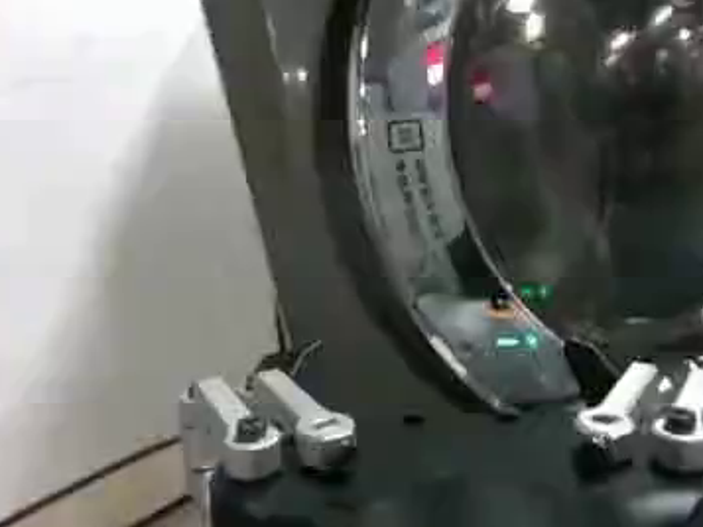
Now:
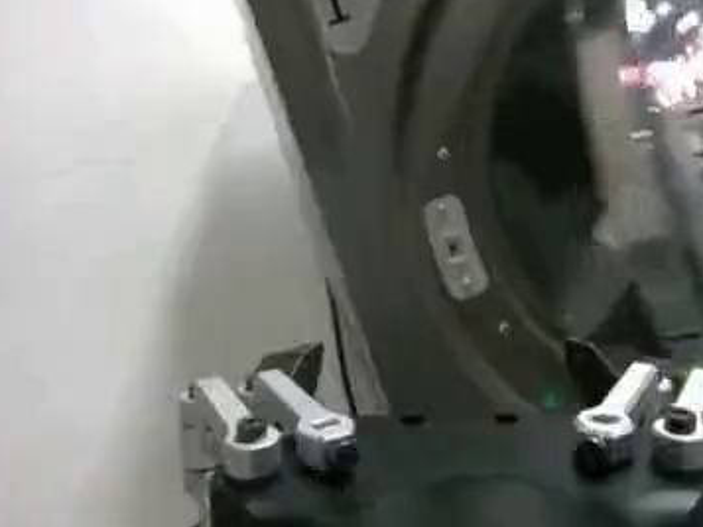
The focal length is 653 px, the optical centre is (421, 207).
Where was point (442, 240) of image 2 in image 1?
[364, 183]
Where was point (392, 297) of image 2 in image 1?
[306, 237]
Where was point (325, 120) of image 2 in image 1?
[249, 42]
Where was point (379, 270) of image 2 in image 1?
[294, 207]
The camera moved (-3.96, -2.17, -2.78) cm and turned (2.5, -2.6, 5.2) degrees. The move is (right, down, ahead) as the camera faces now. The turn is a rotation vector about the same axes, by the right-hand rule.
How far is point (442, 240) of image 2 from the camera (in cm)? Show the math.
Match in image 1: (364, 183)
Lens distortion: small
With the camera's turn undone = (364, 183) rotated by (-2.5, 2.6, -5.2) degrees = (393, 215)
Disparity in x = 393 − 442 = -49 px
Pixels from centre = 393 − 421 = -28 px
Depth = (focal length × move right − pixels from centre × move ahead) / disparity = (653 × (-3.96) − (-28) × (-2.78)) / (-49) = (-2585.88 − 77.84) / (-49) = -2663.72 / (-49) = 54.4 cm
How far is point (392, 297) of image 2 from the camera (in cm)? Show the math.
Match in image 1: (306, 237)
Lens distortion: small
With the camera's turn undone = (306, 237) rotated by (-2.5, 2.6, -5.2) degrees = (340, 274)
Disparity in x = 340 − 392 = -52 px
Pixels from centre = 340 − 421 = -81 px
Depth = (focal length × move right − pixels from centre × move ahead) / disparity = (653 × (-3.96) − (-81) × (-2.78)) / (-52) = (-2585.88 − 225.18) / (-52) = -2811.06 / (-52) = 54.1 cm
